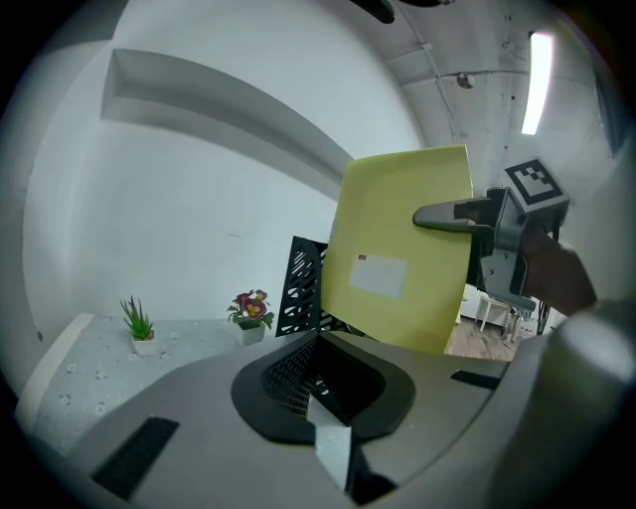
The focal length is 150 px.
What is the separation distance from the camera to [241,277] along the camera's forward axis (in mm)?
511

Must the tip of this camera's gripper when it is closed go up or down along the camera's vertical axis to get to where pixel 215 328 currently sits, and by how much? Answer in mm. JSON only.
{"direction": "down", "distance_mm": 166}

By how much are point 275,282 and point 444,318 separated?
0.577 m

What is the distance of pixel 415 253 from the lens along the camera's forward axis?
0.624 ft

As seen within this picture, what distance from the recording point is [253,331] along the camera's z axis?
33.9 cm

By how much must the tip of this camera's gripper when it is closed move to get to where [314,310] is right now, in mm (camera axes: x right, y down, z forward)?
(-14, 52, 168)

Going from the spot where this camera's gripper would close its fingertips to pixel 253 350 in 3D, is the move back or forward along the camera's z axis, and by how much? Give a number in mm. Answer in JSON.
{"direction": "back", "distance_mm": 37}

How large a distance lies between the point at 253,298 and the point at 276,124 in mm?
615

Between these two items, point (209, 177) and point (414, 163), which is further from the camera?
point (209, 177)

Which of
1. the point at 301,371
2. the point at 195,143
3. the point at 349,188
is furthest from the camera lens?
the point at 195,143

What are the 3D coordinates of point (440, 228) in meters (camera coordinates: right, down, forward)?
(0.157, -0.036, 0.158)

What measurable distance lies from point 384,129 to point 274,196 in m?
0.899

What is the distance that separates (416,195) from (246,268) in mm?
544

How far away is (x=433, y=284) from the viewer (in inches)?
6.51

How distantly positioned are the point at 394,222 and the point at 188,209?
21.40 inches

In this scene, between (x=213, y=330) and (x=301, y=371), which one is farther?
(x=213, y=330)

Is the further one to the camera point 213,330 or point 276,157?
point 276,157

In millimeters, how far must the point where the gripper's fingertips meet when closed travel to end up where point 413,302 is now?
143

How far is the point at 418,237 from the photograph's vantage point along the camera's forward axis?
18.9 centimetres

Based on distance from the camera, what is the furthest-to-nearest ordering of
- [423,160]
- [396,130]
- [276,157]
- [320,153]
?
[396,130] → [320,153] → [276,157] → [423,160]

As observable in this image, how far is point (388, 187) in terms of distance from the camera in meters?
0.231

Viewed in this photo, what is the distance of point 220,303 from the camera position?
0.461 metres

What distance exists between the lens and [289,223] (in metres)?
0.622

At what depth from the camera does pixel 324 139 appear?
510mm

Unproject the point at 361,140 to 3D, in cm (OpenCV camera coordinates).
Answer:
(21.7, -57.6, 62.2)

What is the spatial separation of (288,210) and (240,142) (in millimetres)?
319

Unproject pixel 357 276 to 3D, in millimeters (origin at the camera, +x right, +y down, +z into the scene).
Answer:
(67, 35, 248)
